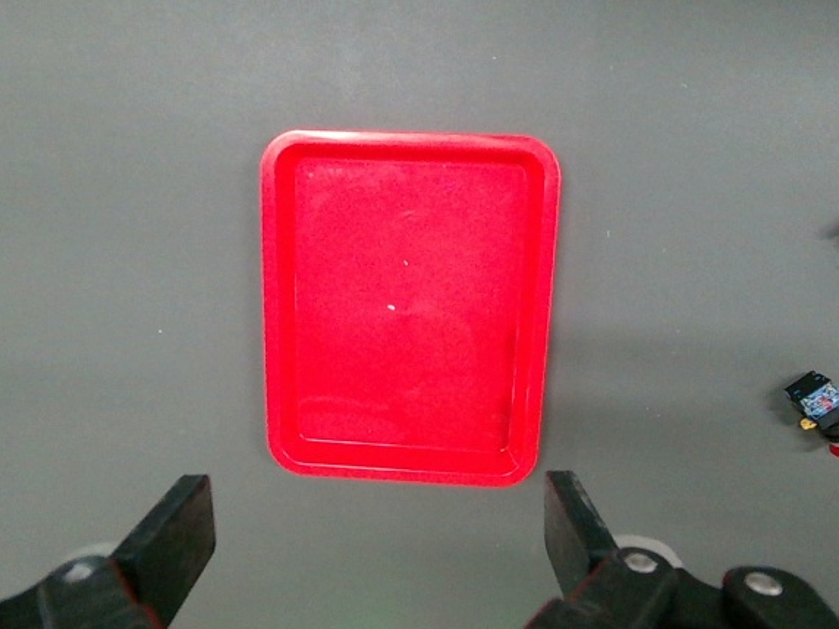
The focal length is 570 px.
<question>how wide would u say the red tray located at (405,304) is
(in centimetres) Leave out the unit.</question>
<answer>27.0</answer>
